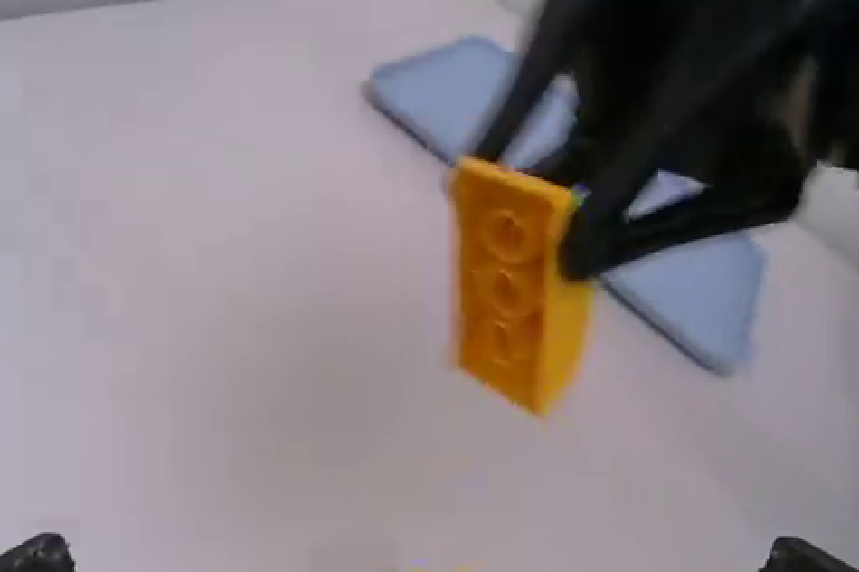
how long is the thing, the yellow studded brick seen at [510, 286] 63 millimetres
I'd like to know the width of the yellow studded brick seen at [510, 286]. 34 millimetres
Give the depth of the yellow studded brick seen at [510, 286] relative to the camera. 177 millimetres
